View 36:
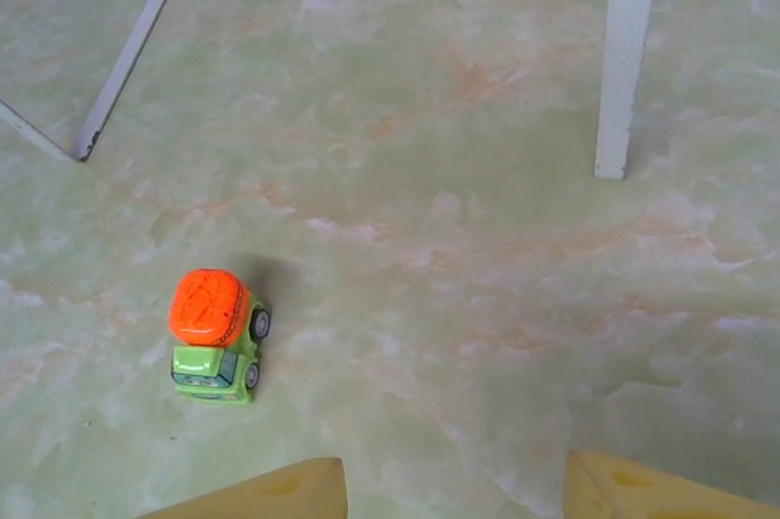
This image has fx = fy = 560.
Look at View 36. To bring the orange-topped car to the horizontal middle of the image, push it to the right.
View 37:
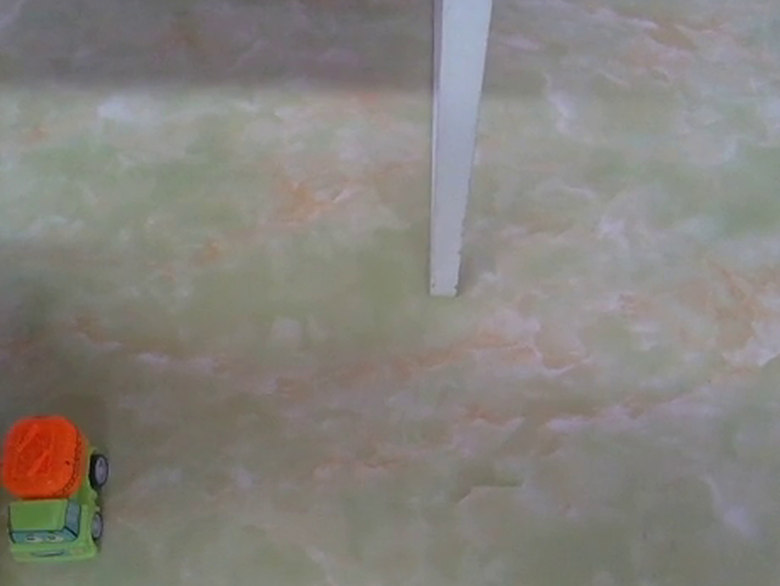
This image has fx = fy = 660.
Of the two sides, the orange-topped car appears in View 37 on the left.
